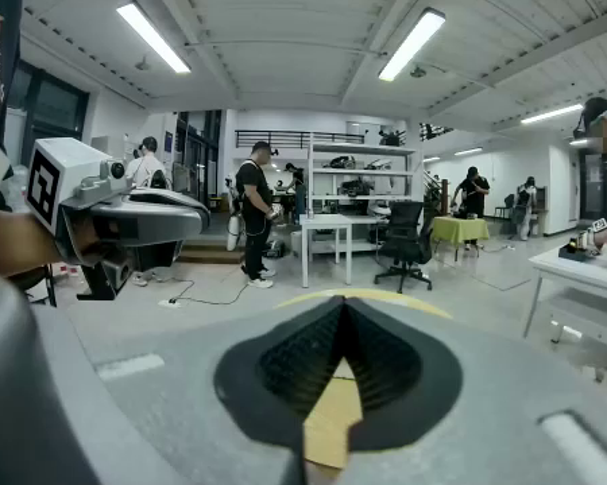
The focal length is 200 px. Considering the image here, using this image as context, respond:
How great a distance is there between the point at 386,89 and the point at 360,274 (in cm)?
314.4

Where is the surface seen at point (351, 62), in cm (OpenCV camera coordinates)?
(58.9, -250.7, 211.6)

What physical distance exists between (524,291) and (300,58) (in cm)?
421.5

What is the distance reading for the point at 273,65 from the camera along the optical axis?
2336mm

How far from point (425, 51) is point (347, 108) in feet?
6.15

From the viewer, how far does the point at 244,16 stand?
1.36m

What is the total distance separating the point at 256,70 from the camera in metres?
2.49

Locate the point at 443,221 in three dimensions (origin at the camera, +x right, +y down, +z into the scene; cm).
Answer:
(234.4, -27.0, 296.1)

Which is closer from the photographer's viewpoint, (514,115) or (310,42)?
(310,42)

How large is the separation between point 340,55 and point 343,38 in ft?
1.21

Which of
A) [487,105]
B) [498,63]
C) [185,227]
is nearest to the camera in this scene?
[185,227]

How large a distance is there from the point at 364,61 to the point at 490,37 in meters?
1.62

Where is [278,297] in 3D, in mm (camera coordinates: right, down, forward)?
(-278, 601, 2306)

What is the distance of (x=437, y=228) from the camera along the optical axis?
309.4 cm

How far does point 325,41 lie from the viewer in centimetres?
172.8

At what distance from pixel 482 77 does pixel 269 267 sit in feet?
14.73

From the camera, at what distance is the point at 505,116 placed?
2628mm

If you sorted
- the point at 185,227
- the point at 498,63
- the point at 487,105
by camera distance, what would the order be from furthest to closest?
the point at 487,105
the point at 498,63
the point at 185,227

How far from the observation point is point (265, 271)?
111.80 inches

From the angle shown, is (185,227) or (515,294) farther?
(515,294)

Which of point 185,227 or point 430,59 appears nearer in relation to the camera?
point 185,227

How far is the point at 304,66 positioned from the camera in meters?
2.34

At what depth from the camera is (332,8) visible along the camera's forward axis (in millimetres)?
1195
